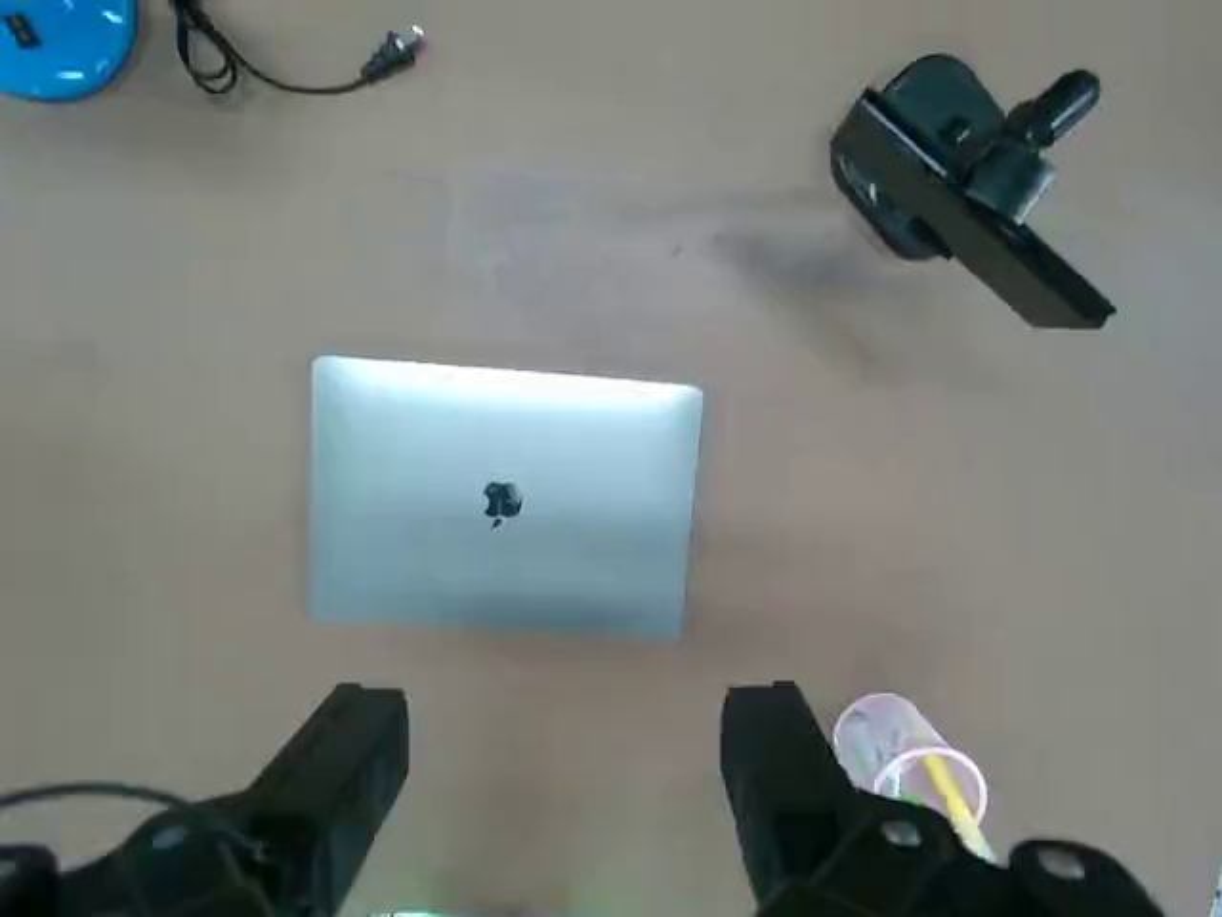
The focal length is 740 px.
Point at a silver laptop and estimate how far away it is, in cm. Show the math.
Position in the image: (489, 497)
Edges: (311, 488), (693, 507)
Apparent span = sqrt((693 - 311)^2 + (507 - 488)^2) = 382 px
Real span: about 30.5 cm
Distance from the camera = focal length * real span / apparent span = 740 * 30.5 / 382 = 59.1 cm
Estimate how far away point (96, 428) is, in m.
0.577
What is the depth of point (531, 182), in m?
0.564
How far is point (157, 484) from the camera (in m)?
0.585
